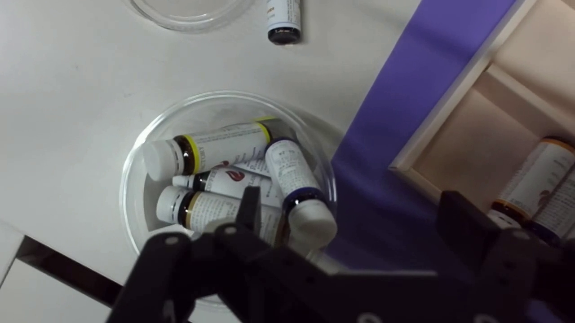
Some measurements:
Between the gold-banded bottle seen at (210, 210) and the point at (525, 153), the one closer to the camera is the gold-banded bottle seen at (210, 210).
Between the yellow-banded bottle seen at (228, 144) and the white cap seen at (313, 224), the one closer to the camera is the white cap.
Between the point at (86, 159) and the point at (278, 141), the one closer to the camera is the point at (278, 141).
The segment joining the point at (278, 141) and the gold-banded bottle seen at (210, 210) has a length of 6.0 cm.
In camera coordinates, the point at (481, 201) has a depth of 24.1 cm.
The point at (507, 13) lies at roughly 23.9 cm from the camera.
